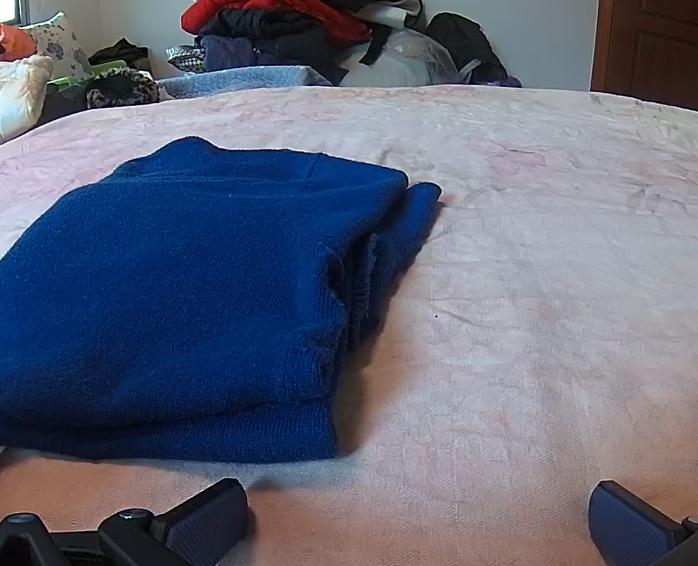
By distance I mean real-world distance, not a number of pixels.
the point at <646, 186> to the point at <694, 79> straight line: 222 cm
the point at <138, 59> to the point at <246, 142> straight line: 251 cm
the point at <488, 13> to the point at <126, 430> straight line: 238 cm
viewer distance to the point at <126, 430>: 15 cm
